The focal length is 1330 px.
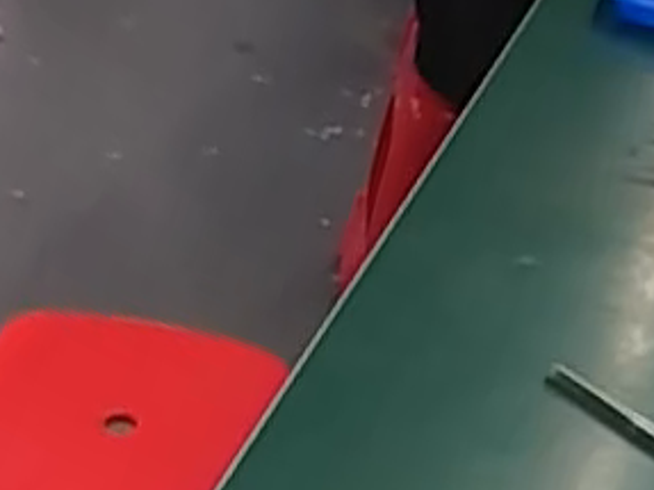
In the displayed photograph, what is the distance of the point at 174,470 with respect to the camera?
3.216 ft

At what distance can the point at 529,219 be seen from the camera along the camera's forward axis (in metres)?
0.786

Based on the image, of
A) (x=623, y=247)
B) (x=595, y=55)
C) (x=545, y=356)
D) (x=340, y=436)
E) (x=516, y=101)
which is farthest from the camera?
(x=595, y=55)

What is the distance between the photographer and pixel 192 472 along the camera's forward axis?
0.981 meters

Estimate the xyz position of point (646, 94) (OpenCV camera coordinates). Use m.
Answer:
(0.232, -0.109, 0.968)

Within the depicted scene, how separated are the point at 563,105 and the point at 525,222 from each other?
162 mm

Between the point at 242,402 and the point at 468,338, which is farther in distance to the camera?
the point at 242,402

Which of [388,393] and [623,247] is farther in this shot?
[623,247]

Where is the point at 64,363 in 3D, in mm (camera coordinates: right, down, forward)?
(-204, 92, 1038)

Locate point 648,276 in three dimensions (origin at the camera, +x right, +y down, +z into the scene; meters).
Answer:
(0.183, 0.018, 0.759)

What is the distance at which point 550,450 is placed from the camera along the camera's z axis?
0.606 m

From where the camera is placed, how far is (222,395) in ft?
3.372

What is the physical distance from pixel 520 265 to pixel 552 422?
0.465ft

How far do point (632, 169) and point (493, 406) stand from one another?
0.291 m

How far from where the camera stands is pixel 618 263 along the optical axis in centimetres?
76.5

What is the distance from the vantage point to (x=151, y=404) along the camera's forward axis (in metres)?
1.024

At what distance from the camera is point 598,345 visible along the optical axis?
672 mm

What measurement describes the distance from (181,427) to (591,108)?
386 mm

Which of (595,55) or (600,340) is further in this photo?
(595,55)

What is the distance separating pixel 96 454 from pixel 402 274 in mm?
375

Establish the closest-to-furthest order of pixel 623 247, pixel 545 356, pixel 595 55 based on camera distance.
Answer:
pixel 545 356 → pixel 623 247 → pixel 595 55

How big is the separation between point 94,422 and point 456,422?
0.472 meters

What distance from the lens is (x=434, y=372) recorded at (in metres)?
0.649
